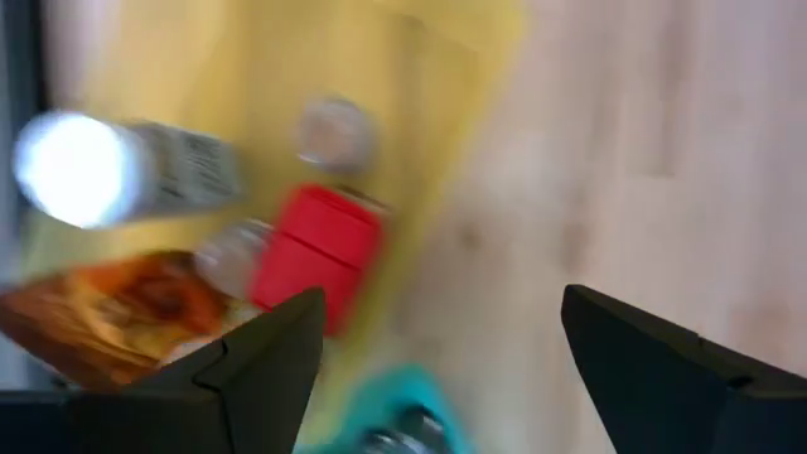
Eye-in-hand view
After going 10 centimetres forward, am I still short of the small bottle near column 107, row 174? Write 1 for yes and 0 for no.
0
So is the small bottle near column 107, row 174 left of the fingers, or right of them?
left
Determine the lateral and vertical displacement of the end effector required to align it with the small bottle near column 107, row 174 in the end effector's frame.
left 13.1 centimetres; up 2.1 centimetres
